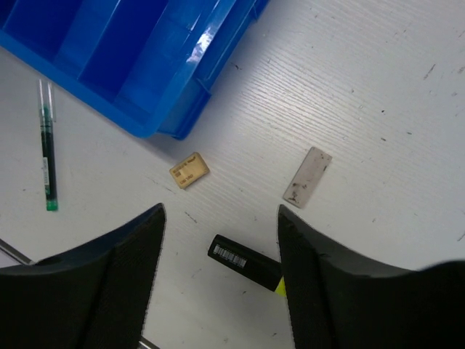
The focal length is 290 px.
(1) What's the overall length of the beige eraser @ <186, 172>? Tell me briefly.
Solution: 3cm or so.
(2) Grasp planning: width of the beige eraser @ <186, 172>? Tell me briefly.
Solution: 2cm
(3) What's the camera depth reading for the thin green pen @ <46, 99>? Tell me briefly.
Solution: About 31cm.
(4) Taking depth into account, what's the distance between the bright blue tray @ <144, 61> and the thin green pen @ <46, 99>? Tell me briefly.
Solution: They're about 12cm apart.
